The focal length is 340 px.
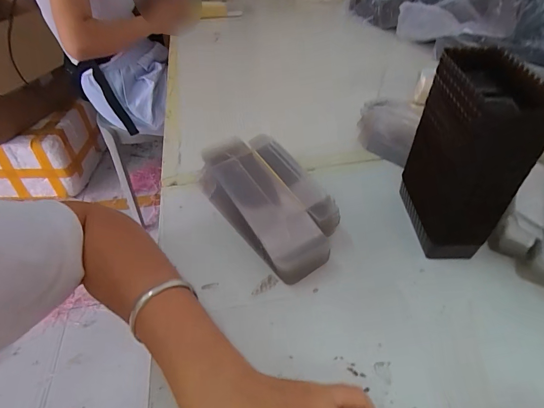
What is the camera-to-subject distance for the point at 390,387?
0.892ft

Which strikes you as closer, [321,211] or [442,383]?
[442,383]

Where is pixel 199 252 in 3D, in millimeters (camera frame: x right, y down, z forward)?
(-78, 52, 372)

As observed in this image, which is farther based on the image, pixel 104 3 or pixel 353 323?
pixel 104 3

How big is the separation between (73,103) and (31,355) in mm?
1049

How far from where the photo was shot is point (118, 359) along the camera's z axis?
102.2 cm

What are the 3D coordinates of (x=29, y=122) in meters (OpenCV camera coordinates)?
(-1.000, -0.335, 1.423)

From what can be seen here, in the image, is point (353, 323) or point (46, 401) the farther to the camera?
point (46, 401)

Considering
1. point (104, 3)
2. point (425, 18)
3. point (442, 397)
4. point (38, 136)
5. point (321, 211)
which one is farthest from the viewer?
point (38, 136)

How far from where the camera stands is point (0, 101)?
1333 millimetres

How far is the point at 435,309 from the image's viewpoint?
319 millimetres

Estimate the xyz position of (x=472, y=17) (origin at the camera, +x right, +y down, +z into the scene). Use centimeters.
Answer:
(35.6, -33.2, 61.3)

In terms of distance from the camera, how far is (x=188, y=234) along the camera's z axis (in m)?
0.392

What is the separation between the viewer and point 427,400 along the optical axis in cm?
26.5

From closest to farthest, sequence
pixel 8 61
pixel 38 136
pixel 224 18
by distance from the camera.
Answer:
pixel 224 18 → pixel 8 61 → pixel 38 136

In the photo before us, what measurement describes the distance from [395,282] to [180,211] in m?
0.255

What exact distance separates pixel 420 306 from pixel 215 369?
20.1 cm

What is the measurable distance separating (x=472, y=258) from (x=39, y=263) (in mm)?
394

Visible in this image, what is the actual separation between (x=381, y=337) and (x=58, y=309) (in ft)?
3.806

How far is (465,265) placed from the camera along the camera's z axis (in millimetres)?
360

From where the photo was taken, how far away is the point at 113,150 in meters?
1.181

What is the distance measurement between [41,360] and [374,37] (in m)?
1.323

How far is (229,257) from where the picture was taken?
0.365 m
